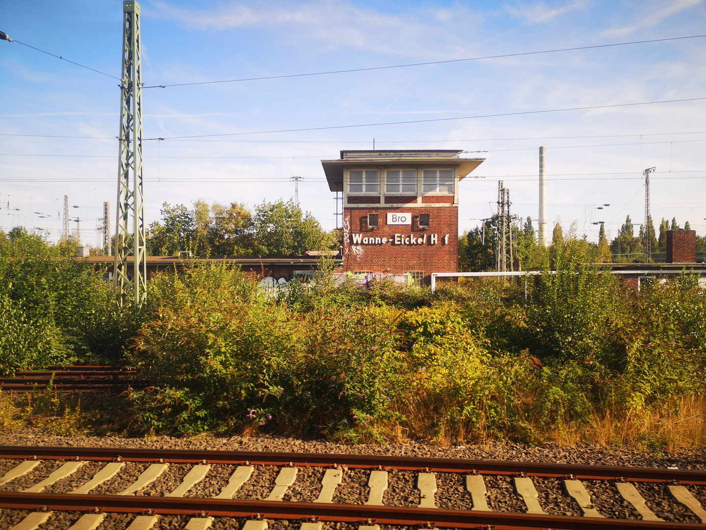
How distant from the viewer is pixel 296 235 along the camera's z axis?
49.8 metres

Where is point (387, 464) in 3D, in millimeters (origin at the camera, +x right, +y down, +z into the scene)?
(489, 2822, 5992)

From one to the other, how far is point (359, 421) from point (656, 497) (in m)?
4.12

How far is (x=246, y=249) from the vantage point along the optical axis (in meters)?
50.8

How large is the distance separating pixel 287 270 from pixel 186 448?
22062 millimetres

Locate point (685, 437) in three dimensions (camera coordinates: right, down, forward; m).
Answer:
(5.50, 2.86, 7.01)

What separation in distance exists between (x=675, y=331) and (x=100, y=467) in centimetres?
1126

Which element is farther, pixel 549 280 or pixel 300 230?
pixel 300 230

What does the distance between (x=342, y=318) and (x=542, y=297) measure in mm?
5153

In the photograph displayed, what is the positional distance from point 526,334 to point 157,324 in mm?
8763

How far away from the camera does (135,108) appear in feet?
48.2

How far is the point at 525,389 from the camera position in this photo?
318 inches

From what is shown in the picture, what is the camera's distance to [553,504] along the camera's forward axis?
511 centimetres

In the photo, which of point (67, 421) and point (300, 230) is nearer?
point (67, 421)

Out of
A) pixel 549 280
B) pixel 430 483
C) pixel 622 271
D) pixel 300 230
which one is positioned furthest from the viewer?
pixel 300 230

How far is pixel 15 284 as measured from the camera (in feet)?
43.2

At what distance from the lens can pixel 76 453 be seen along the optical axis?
6.37m

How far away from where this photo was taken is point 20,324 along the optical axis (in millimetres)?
11672

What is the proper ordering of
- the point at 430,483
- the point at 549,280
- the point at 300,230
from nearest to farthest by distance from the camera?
the point at 430,483 < the point at 549,280 < the point at 300,230

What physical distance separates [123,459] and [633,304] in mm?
11704

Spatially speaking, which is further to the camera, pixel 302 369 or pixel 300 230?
pixel 300 230

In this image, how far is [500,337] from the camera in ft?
36.6

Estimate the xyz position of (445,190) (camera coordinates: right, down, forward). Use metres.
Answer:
(5.99, -4.82, 27.28)
